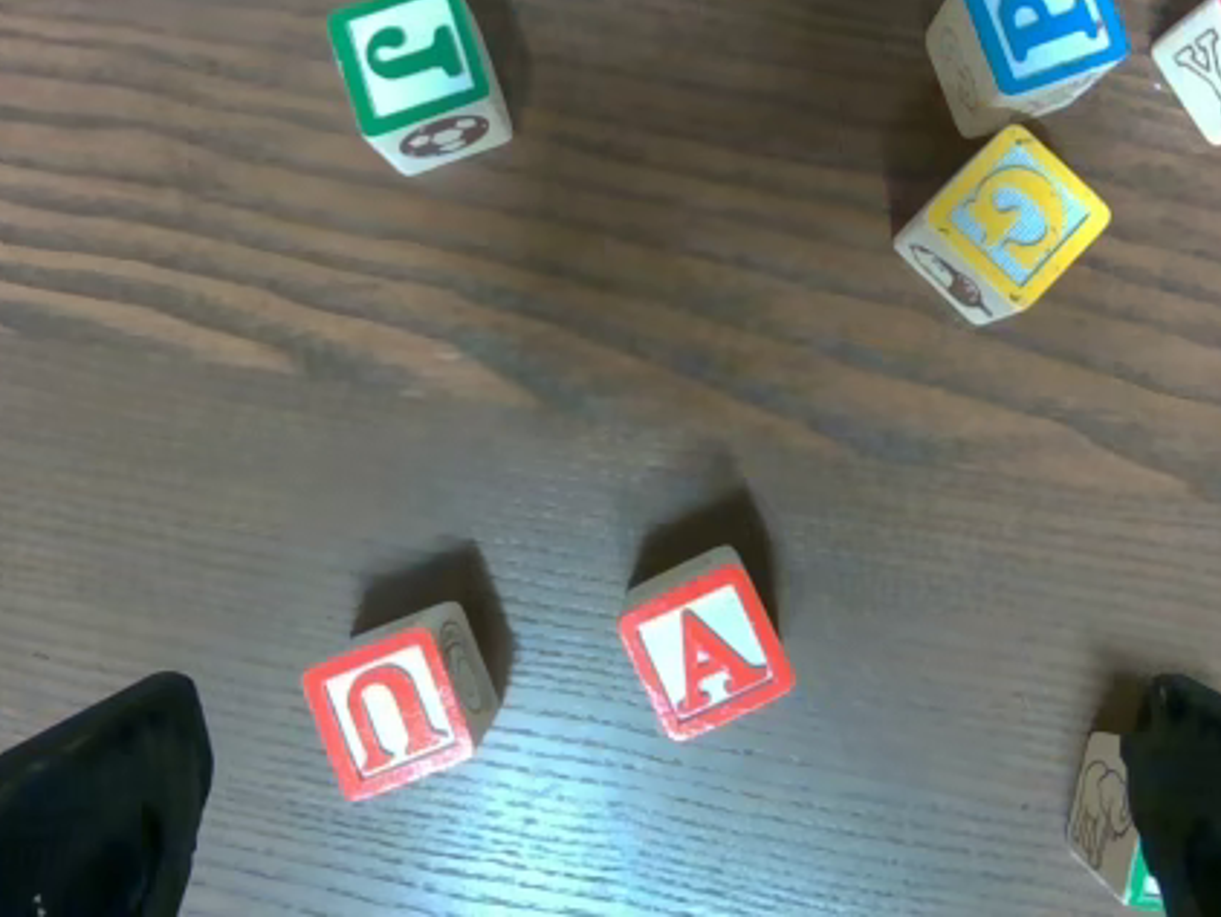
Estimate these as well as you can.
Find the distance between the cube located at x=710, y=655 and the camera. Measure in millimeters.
About 199 millimeters.
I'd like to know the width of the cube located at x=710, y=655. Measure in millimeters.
About 29 millimeters.
